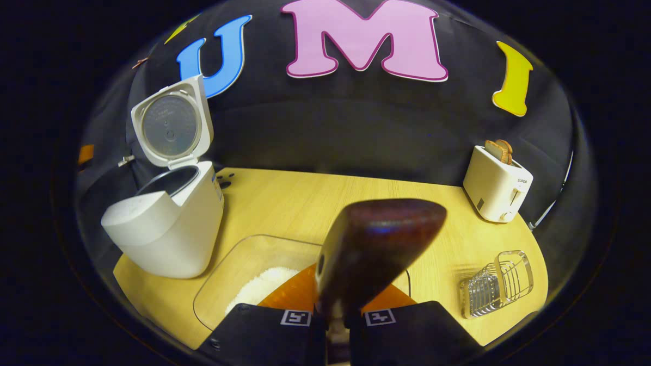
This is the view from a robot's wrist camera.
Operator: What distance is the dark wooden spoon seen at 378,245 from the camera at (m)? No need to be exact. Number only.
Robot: 0.05
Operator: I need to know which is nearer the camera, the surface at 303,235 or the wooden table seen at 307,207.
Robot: surface at 303,235
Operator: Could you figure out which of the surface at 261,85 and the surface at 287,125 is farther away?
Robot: surface at 287,125
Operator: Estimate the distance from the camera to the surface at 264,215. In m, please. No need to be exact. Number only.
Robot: 0.40
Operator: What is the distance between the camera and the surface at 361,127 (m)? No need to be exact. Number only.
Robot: 0.40
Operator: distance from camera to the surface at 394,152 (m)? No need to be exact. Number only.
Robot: 0.44
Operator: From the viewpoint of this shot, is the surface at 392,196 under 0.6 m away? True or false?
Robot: True
